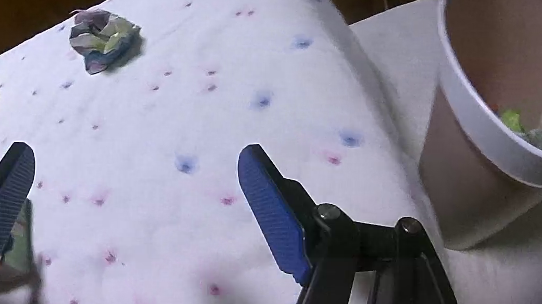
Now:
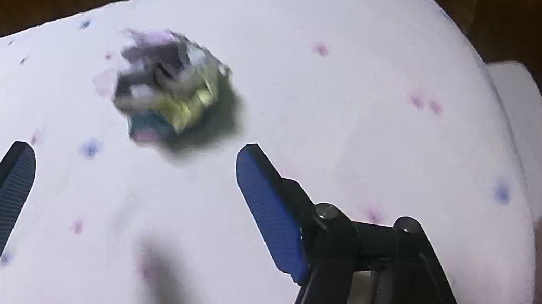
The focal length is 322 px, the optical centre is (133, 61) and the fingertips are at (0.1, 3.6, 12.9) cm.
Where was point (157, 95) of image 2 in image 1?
[93, 38]
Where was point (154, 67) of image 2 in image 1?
[91, 25]
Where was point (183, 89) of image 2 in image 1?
[106, 33]
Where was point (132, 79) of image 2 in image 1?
[79, 31]
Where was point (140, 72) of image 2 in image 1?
[83, 27]
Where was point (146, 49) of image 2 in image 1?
[85, 16]
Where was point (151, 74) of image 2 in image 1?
[89, 28]
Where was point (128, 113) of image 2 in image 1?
[81, 53]
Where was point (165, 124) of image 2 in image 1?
[101, 55]
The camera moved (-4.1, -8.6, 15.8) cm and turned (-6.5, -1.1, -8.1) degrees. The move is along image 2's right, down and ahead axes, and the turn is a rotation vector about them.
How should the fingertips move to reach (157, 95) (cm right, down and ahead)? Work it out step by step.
Match in image 1: (93, 38)
Lens distortion: small
With the camera's turn undone = (93, 38) rotated by (6.5, 1.1, 8.1) degrees = (105, -4)
Parallax in y = -4 − 95 = -99 px
Pixels from centre = -4 − 61 = -65 px
Depth = (focal length × move down − pixels from centre × move ahead) ÷ parallax = (322 × (-8.6) − (-65) × 15.8) ÷ (-99) = (-2769.2 − (-1027)) ÷ (-99) = -1742.2 ÷ (-99) = 17.6 cm
Right of the camera = (x − centre x) × depth ÷ focal length = (157 − 133) × 17.6 ÷ 322 = 1.3 cm
Down from the camera = (y − centre y) × depth ÷ focal length = (95 − 61) × 17.6 ÷ 322 = 1.9 cm
Offset = (right, down, depth) − fingertips = (1.3, 1.9, 17.6) − (0.1, 3.6, 12.9) = (1.2, -1.7, 4.7) cm
If I closed now, would that point be between the fingertips? no
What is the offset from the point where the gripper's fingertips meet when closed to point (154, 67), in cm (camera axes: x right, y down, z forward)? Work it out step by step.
Match in image 1: (91, 25)
Lens distortion: small
With the camera's turn undone = (91, 25) rotated by (6.5, 1.1, 8.1) degrees = (105, -18)
Parallax in y = -18 − 67 = -85 px
Pixels from centre = -18 − 61 = -79 px
Depth = (focal length × move down − pixels from centre × move ahead) ÷ parallax = (322 × (-8.6) − (-79) × 15.8) ÷ (-85) = (-2769.2 − (-1248.2)) ÷ (-85) = -1521 ÷ (-85) = 17.9 cm
Right of the camera = (x − centre x) × depth ÷ focal length = (154 − 133) × 17.9 ÷ 322 = 1.2 cm
Down from the camera = (y − centre y) × depth ÷ focal length = (67 − 61) × 17.9 ÷ 322 = 0.3 cm
Offset = (right, down, depth) − fingertips = (1.2, 0.3, 17.9) − (0.1, 3.6, 12.9) = (1.1, -3.3, 5.0) cm
If I closed now, would that point be between the fingertips? no
